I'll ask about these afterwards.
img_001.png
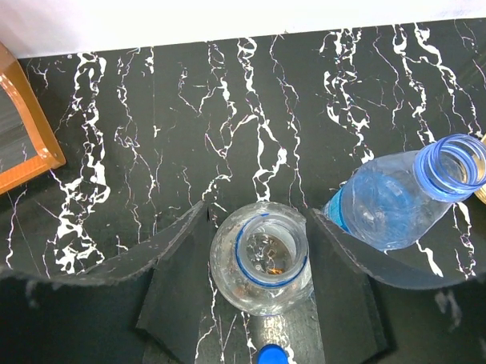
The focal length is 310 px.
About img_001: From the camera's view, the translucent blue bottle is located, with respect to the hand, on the right.
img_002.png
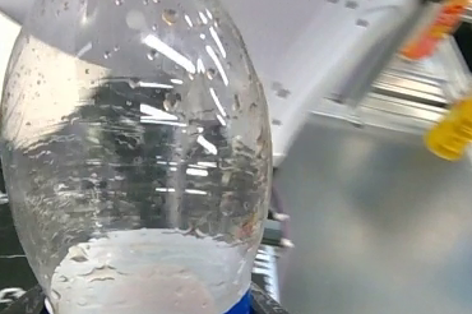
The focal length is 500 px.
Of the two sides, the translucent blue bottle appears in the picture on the left.
